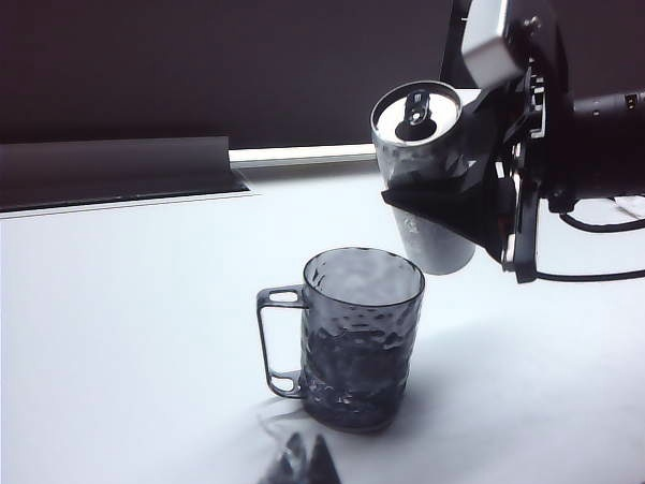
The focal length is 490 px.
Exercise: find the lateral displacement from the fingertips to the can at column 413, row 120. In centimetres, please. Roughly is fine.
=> Right: 4 cm
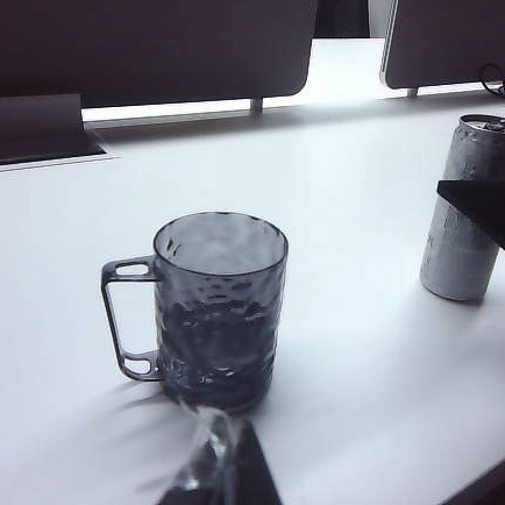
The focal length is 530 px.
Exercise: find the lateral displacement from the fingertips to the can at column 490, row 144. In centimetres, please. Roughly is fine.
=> Right: 15 cm
